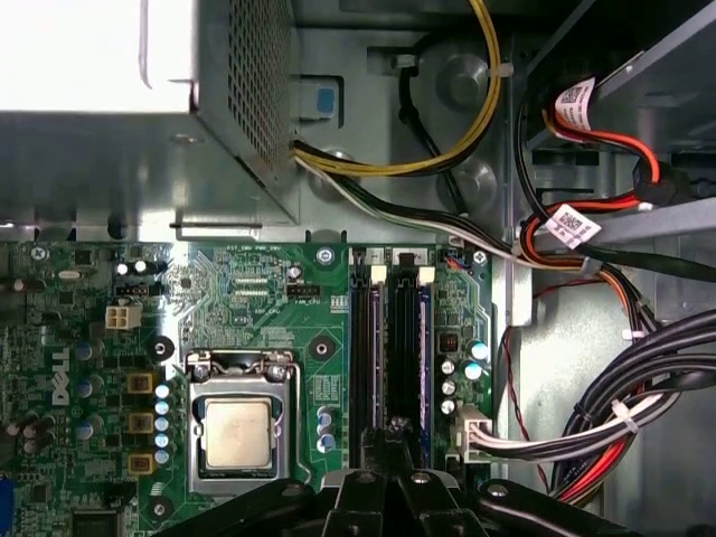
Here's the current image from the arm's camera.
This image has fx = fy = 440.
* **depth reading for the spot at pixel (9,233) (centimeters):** 20.8
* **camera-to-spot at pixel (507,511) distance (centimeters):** 9.7
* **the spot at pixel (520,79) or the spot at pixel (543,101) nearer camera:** spot at pixel (543,101)
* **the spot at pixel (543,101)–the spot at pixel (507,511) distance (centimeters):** 14.9
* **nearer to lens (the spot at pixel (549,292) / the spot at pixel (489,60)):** spot at pixel (489,60)
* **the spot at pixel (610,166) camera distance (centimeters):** 22.0
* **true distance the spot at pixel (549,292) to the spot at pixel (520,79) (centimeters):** 10.8
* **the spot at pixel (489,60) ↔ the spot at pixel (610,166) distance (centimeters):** 9.9
